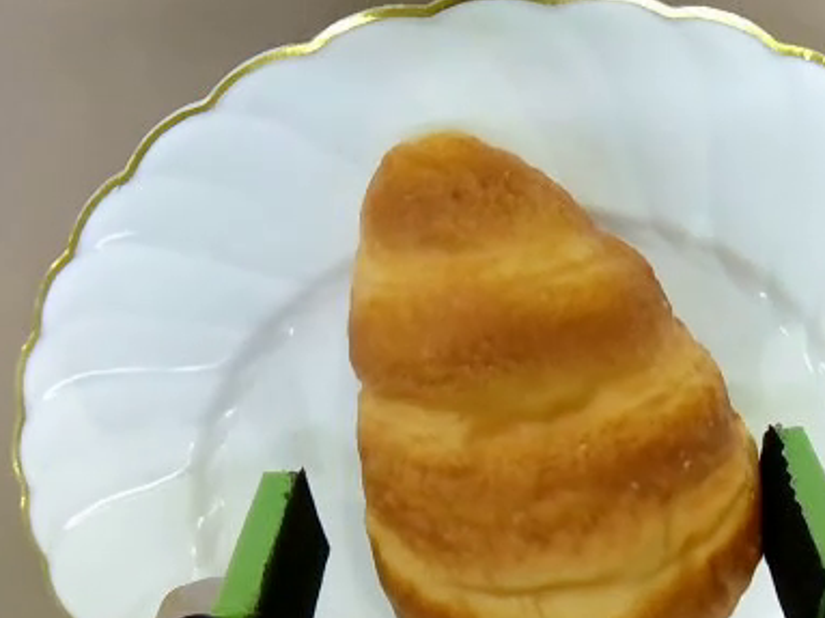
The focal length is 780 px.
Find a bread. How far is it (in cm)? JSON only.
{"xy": [535, 436], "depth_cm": 10.9}
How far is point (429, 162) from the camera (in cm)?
11.3
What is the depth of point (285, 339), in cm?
14.2
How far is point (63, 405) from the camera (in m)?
0.142
